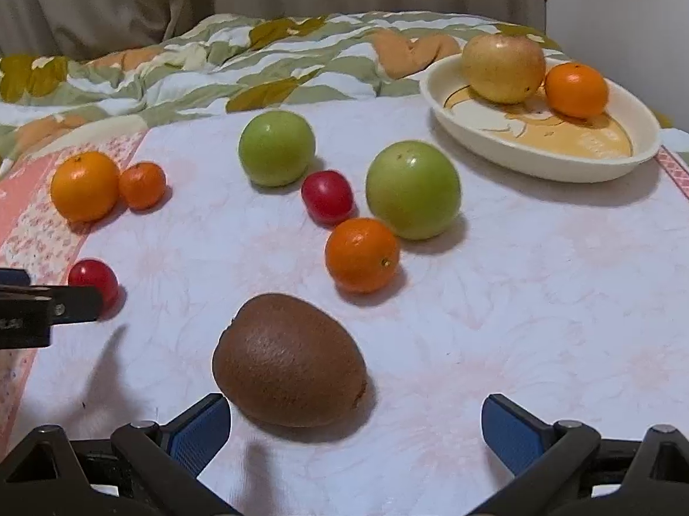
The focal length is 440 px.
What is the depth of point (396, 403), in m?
0.187
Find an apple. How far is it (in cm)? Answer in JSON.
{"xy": [276, 143], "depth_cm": 26.6}
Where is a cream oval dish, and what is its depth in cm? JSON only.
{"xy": [573, 159], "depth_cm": 23.6}
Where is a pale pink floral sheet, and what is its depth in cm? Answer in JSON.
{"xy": [618, 307], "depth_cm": 20.8}
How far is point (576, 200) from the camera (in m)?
0.264
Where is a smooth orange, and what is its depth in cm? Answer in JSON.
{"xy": [361, 251], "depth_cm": 20.7}
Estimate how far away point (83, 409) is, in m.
0.191
